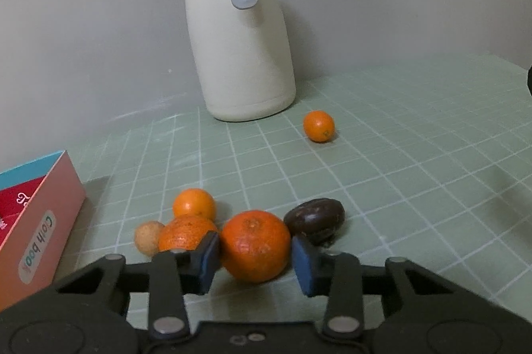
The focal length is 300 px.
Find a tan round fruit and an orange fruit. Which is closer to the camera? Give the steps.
Tan round fruit: at (146, 234), depth ≈ 18.5 cm
Orange fruit: at (254, 240), depth ≈ 14.2 cm
Depths: 14.2 < 18.5
Closer to the camera: orange fruit
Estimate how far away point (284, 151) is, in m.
0.29
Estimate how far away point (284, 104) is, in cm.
38.1
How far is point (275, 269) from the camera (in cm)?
14.6
